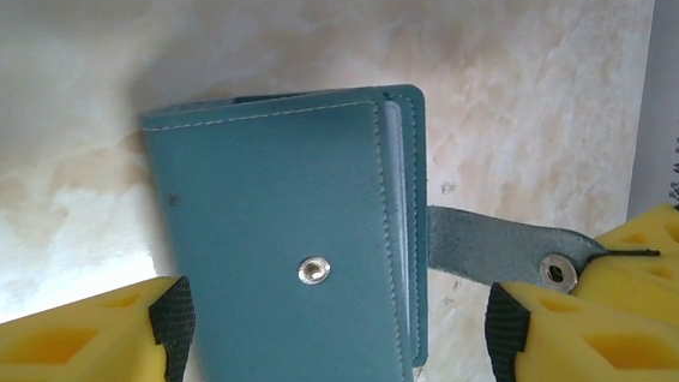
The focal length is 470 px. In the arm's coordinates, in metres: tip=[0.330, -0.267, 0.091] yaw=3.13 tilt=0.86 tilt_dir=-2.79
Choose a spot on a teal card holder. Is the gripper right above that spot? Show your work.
Teal card holder: at (284, 246)
Where the gripper would land: (188, 226)
Offset right in the image: about 0.020 m
Offset up in the image: about -0.007 m
Image right, in the arm's axes = (cos(yaw), sin(yaw)) = (cos(3.13), sin(3.13)) = (-1.000, 0.012)
Image up, in the arm's axes = (-sin(yaw), cos(yaw)) = (-0.012, -1.000)
Move = offset right * image right + offset up * image up = 0.020 * (-1.000, 0.012) + (-0.007) * (-0.012, -1.000) = (-0.020, 0.007) m
Target = tip + move = (0.330, -0.267) + (-0.020, 0.007) = (0.310, -0.260) m
Distance to move = sqrt((-0.020)^2 + 0.007^2) = 0.021 m
Lined up (within 0.02 m)? 0.021 >= 0.02, so no
